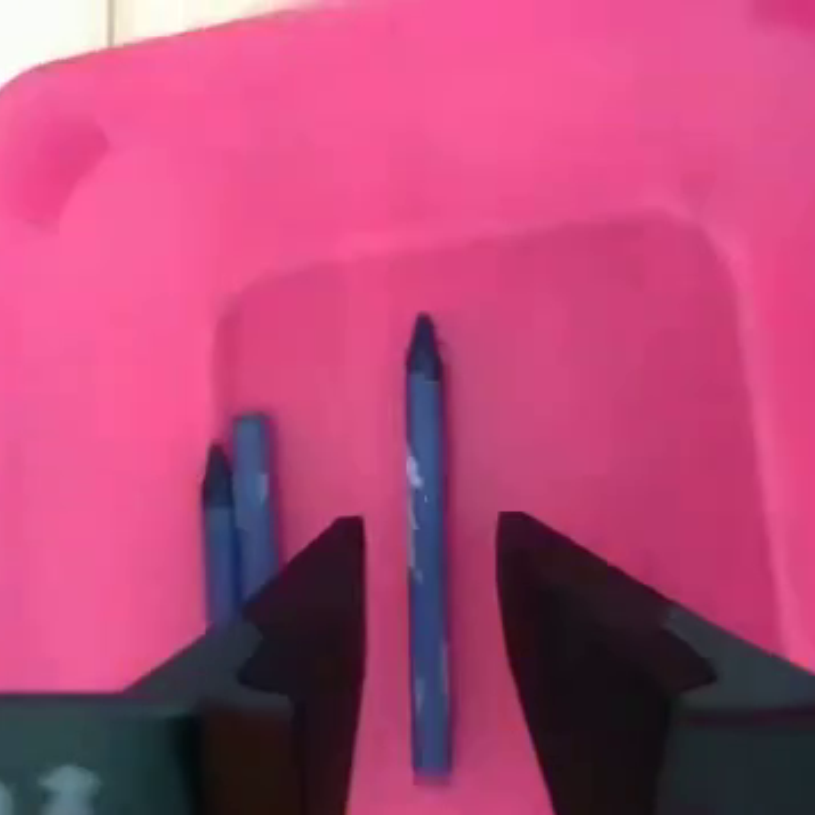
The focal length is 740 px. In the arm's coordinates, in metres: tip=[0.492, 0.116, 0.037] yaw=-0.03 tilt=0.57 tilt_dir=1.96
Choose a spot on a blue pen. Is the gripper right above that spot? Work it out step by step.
Blue pen: at (218, 491)
Spot straight below the gripper: (458, 546)
Gap right in the picture: about -0.047 m
Gap up in the picture: about 0.012 m
Picture right, in the arm's axes = (cos(yaw), sin(yaw)) = (cos(-0.03), sin(-0.03)) = (1.000, -0.030)
Picture up, in the arm's axes = (-sin(yaw), cos(yaw)) = (0.030, 1.000)
Move = gap right * picture right + gap up * picture up = -0.047 * (1.000, -0.030) + 0.012 * (0.030, 1.000) = (-0.047, 0.013) m
New position = tip + move = (0.492, 0.116) + (-0.047, 0.013) = (0.445, 0.129) m
Distance to move = sqrt((-0.047)^2 + 0.013^2) = 0.049 m
Lined up (within 0.02 m)? 0.049 >= 0.02, so no
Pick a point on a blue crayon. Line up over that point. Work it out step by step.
Blue crayon: at (425, 364)
Spot straight below the gripper: (458, 546)
Gap right in the picture: about -0.004 m
Gap up in the picture: about 0.035 m
Picture right, in the arm's axes = (cos(yaw), sin(yaw)) = (cos(-0.03), sin(-0.03)) = (1.000, -0.030)
Picture up, in the arm's axes = (-sin(yaw), cos(yaw)) = (0.030, 1.000)
Move = gap right * picture right + gap up * picture up = -0.004 * (1.000, -0.030) + 0.035 * (0.030, 1.000) = (-0.003, 0.035) m
New position = tip + move = (0.492, 0.116) + (-0.003, 0.035) = (0.489, 0.151) m
Distance to move = sqrt((-0.003)^2 + 0.035^2) = 0.035 m
Already lined up (within 0.02 m)? 0.035 >= 0.02, so no
